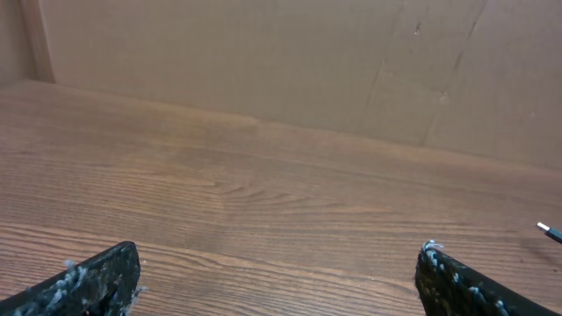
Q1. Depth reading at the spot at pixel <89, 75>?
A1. About 593 millimetres.

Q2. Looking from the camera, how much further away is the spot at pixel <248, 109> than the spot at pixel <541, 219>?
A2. About 162 millimetres.

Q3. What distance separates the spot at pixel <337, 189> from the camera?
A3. About 434 millimetres.

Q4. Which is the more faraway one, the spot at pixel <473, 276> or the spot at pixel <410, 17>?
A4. The spot at pixel <410, 17>.

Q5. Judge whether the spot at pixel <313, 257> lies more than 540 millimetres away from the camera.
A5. No.

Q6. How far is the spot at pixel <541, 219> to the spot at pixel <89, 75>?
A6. About 873 millimetres.

